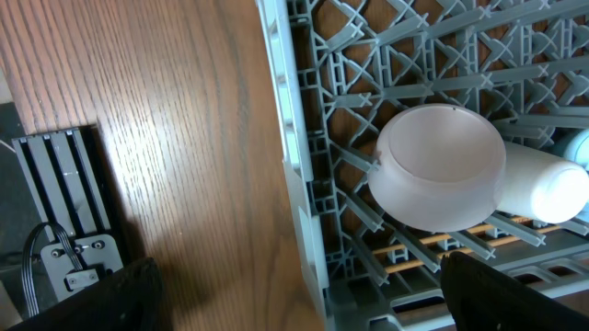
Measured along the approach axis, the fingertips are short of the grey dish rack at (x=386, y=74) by 24.7 centimetres.
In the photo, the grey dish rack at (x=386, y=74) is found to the right of the gripper.
